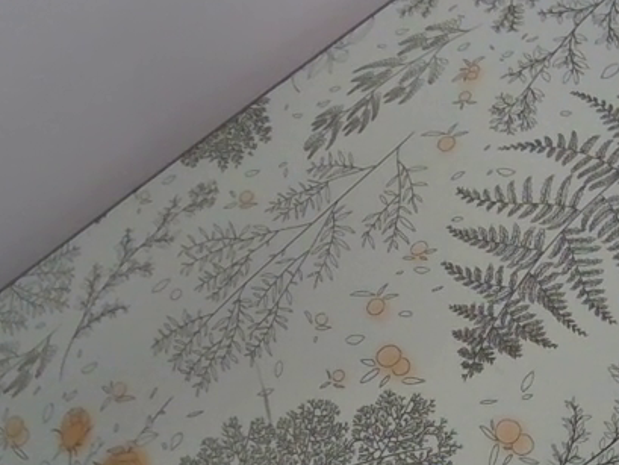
**Question:** Answer this for the image: pixel 427,364 closer to the camera than pixel 83,94?
A: No
B: Yes
**Answer:** B

**Question:** what's the real distance pixel 409,453 to pixel 367,317
A: 229 millimeters
B: 121 millimeters
C: 64 millimeters
**Answer:** C

**Question:** Guess how far pixel 580,423 is from the lens.
A: 144 millimeters
B: 247 millimeters
**Answer:** B

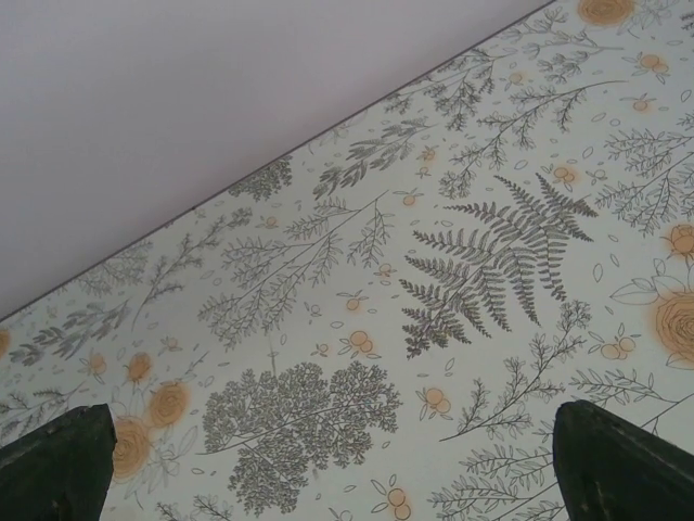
**Question:** Answer this for the image: pixel 619,345 closer to the camera than pixel 519,90?
A: Yes
B: No
**Answer:** A

**Question:** what's the real distance pixel 133,217 to pixel 130,40
A: 151 millimeters
B: 98 millimeters
C: 235 millimeters
D: 363 millimeters
**Answer:** A

**Question:** Guess how far pixel 378,80 is from the lens.
A: 207 millimeters
B: 389 millimeters
C: 730 millimeters
D: 1369 millimeters
**Answer:** B

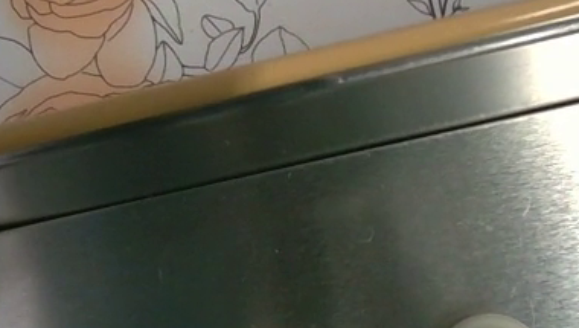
**Question:** Answer this for the image: pixel 186,0 closer to the camera than pixel 308,95?
A: No
B: Yes
**Answer:** A

**Question:** what's the real distance pixel 98,286 to pixel 329,188
A: 40 millimeters
B: 24 millimeters
**Answer:** A

**Question:** Guess how far pixel 329,188 is from the lens.
A: 75 millimeters
B: 106 millimeters
**Answer:** B

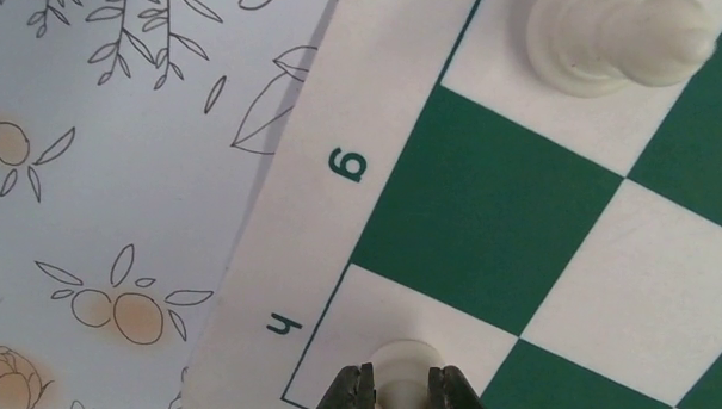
**Question:** what's the real distance pixel 300,132 to pixel 32,279
A: 27 millimeters
B: 107 millimeters
C: 67 millimeters
D: 42 millimeters
**Answer:** C

**Question:** Guess how far pixel 220,32 is from the lens.
A: 49 millimeters
B: 26 millimeters
C: 167 millimeters
D: 90 millimeters
**Answer:** D

